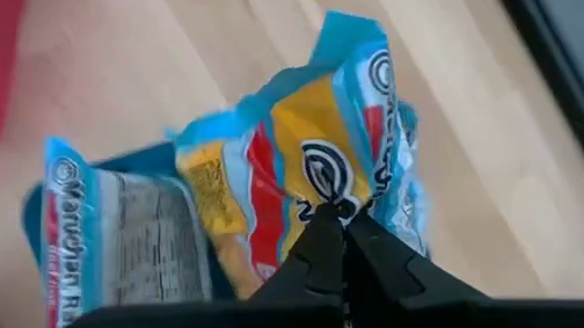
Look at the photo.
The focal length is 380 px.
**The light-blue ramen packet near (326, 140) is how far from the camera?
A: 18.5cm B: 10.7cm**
B

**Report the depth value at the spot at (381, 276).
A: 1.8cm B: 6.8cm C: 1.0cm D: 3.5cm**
B

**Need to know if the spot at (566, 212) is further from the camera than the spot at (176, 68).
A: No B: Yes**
B

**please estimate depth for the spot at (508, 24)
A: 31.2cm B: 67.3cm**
A

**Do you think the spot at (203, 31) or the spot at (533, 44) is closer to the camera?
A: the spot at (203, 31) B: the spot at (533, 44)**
A

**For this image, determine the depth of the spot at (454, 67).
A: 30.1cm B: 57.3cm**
A

